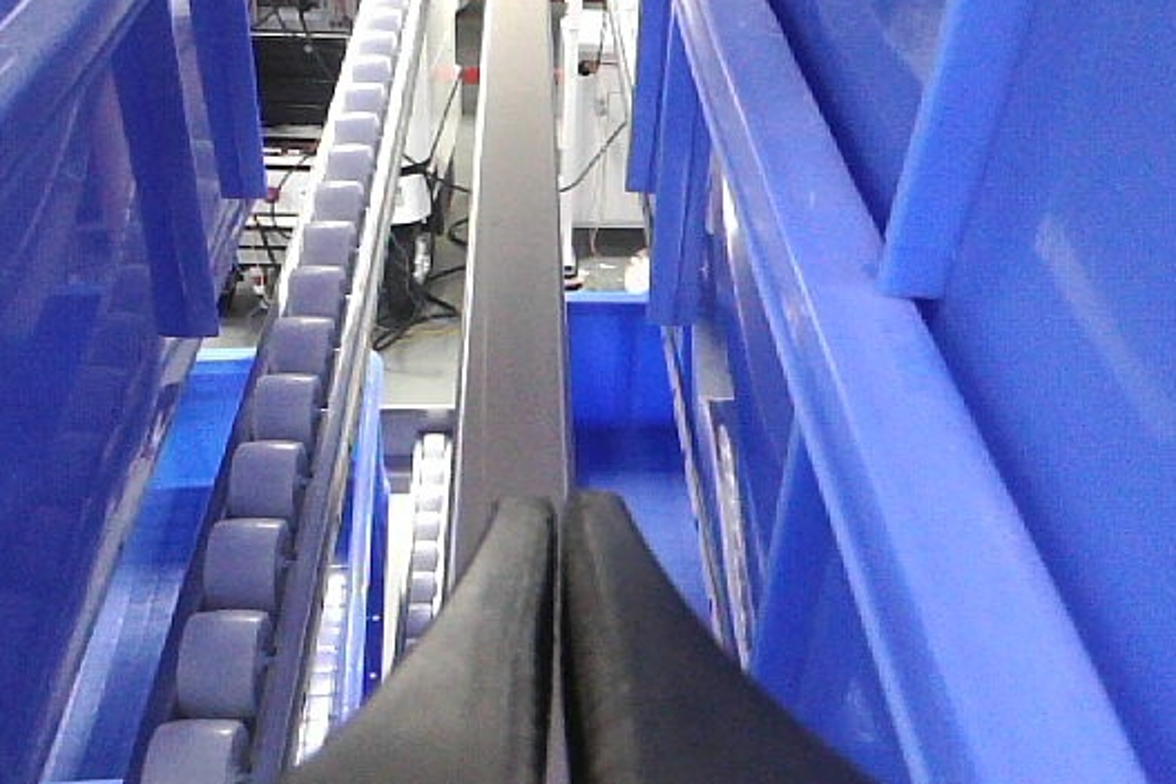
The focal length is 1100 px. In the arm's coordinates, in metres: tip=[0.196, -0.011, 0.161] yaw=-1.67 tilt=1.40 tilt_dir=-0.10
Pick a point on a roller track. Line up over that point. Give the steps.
Roller track: pixel (264, 447)
Going straight down, the gripper lands at: (552, 584)
Offset right in the picture ≈ -0.090 m
Offset up in the picture ≈ 0.212 m
Picture right, in the arm's axes = (cos(yaw), sin(yaw)) = (cos(-1.67), sin(-1.67)) = (-0.099, -0.995)
Picture up, in the arm's axes = (-sin(yaw), cos(yaw)) = (0.995, -0.099)
Move = offset right · picture right + offset up · picture up = -0.090 · (-0.099, -0.995) + 0.212 · (0.995, -0.099) = (0.220, 0.069) m
New position = tip + move = (0.196, -0.011) + (0.220, 0.069) = (0.416, 0.058) m
Length of the move = √(0.220² + 0.069²) = 0.231 m
Lined up to begin with (within 0.02 m)? 0.231 ≥ 0.02, so no
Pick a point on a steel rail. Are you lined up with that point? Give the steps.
Steel rail: pixel (509, 246)
Going straight down, the gripper lands at: (552, 584)
Offset right in the picture ≈ -0.009 m
Offset up in the picture ≈ 0.316 m
Picture right, in the arm's axes = (cos(yaw), sin(yaw)) = (cos(-1.67), sin(-1.67)) = (-0.099, -0.995)
Picture up, in the arm's axes = (-sin(yaw), cos(yaw)) = (0.995, -0.099)
Move = offset right · picture right + offset up · picture up = -0.009 · (-0.099, -0.995) + 0.316 · (0.995, -0.099) = (0.315, -0.022) m
New position = tip + move = (0.196, -0.011) + (0.315, -0.022) = (0.511, -0.033) m
Length of the move = √(0.315² + (-0.022)²) = 0.316 m
Lined up (within 0.02 m)? 0.316 ≥ 0.02, so no
